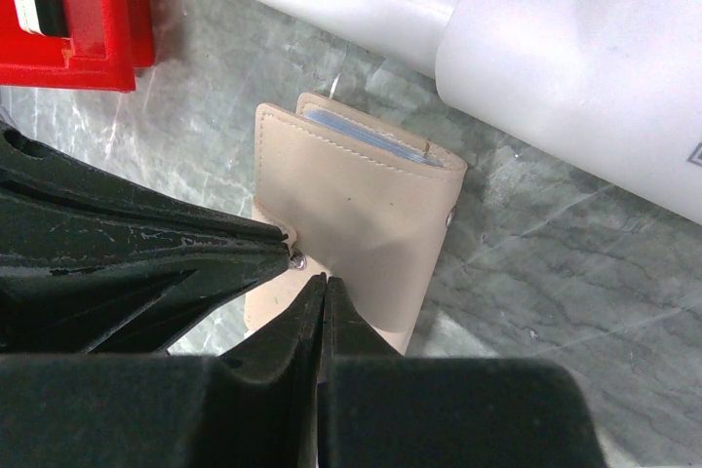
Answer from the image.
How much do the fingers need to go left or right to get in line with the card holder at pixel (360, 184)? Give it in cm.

1.1 centimeters right

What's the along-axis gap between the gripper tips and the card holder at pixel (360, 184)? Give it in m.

0.015 meters

